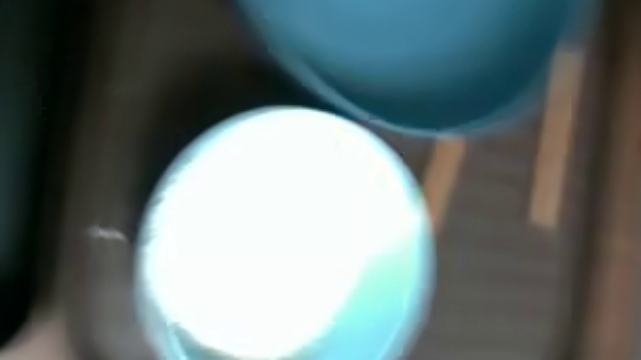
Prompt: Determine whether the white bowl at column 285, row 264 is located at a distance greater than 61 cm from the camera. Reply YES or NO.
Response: NO

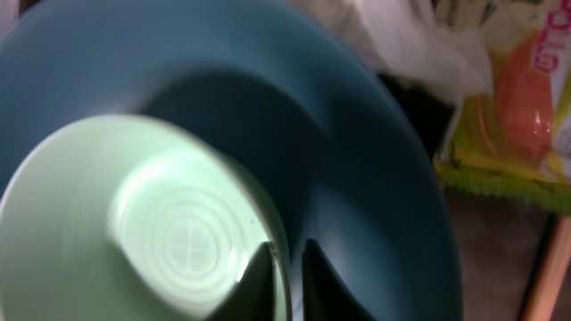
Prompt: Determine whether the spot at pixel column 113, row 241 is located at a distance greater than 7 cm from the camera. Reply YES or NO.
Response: YES

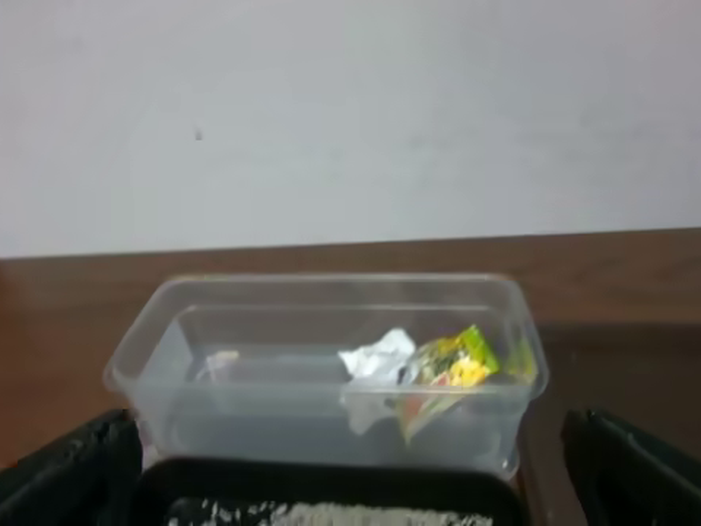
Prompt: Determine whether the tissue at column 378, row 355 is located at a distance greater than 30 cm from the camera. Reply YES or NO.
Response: YES

